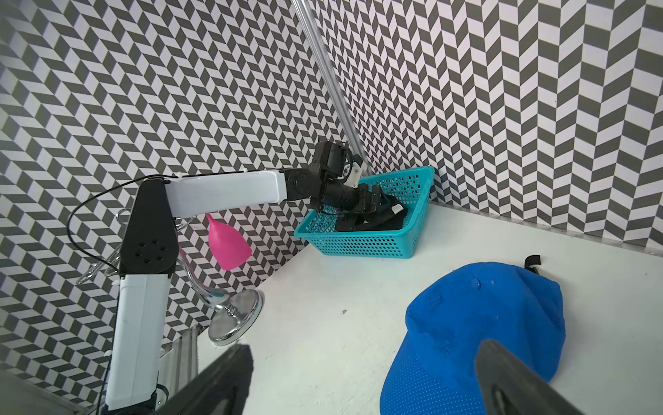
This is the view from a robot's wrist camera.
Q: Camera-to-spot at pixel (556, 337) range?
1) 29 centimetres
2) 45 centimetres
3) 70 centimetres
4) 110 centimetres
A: 1)
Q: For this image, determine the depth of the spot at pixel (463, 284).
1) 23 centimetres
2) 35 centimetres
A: 2)
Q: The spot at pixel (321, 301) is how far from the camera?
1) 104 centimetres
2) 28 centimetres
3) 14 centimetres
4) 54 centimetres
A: 4)
